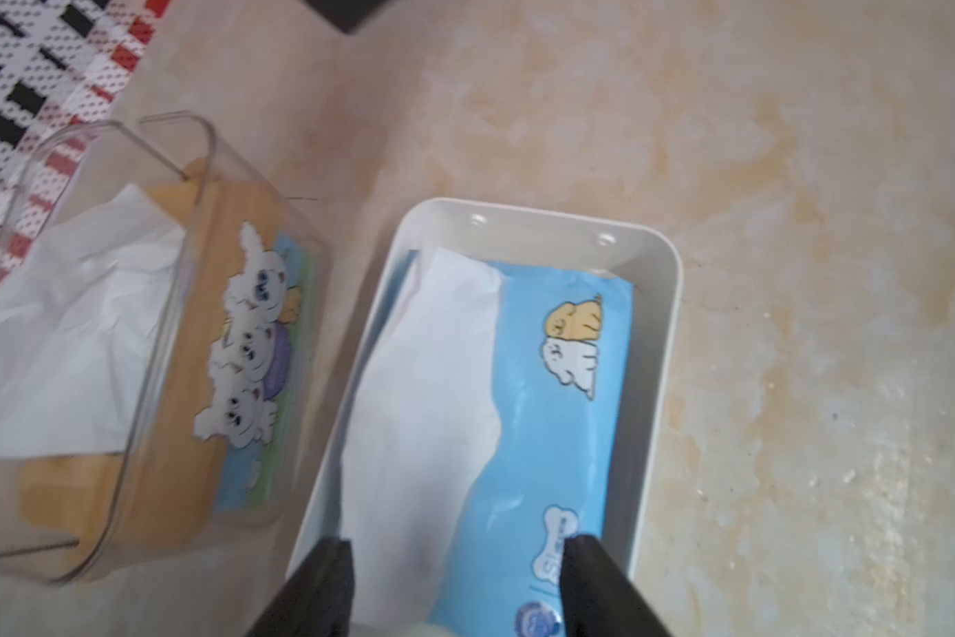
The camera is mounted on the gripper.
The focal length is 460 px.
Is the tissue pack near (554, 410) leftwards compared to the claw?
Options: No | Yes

No

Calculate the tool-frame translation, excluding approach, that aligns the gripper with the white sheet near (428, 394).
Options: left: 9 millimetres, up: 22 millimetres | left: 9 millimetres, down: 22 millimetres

left: 9 millimetres, down: 22 millimetres

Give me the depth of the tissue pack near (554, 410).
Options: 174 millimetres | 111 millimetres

174 millimetres

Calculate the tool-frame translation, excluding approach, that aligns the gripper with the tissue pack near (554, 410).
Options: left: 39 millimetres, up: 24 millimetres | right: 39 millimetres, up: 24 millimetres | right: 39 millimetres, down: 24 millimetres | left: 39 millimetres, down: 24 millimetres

right: 39 millimetres, down: 24 millimetres

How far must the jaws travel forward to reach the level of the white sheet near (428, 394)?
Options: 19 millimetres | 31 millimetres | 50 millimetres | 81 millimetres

81 millimetres

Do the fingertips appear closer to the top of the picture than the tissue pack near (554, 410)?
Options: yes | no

no

